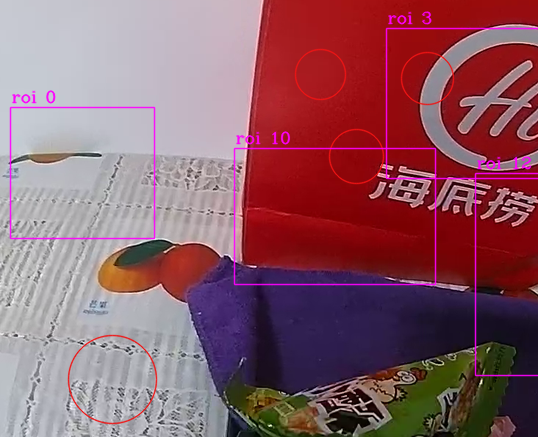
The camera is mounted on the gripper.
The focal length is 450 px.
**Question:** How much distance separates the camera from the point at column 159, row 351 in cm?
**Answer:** 24.1 cm

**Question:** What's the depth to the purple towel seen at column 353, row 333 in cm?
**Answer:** 24.0 cm

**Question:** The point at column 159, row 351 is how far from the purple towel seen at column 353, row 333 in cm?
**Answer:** 11.0 cm

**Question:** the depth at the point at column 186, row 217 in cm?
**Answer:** 32.1 cm

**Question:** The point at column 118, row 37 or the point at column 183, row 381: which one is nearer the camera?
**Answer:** The point at column 183, row 381

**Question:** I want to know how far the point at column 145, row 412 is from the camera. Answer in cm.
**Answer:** 21.4 cm

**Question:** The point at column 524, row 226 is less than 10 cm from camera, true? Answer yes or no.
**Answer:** No

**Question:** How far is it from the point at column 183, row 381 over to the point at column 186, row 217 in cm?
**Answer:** 12.8 cm

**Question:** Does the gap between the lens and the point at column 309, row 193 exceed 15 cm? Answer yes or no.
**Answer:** Yes

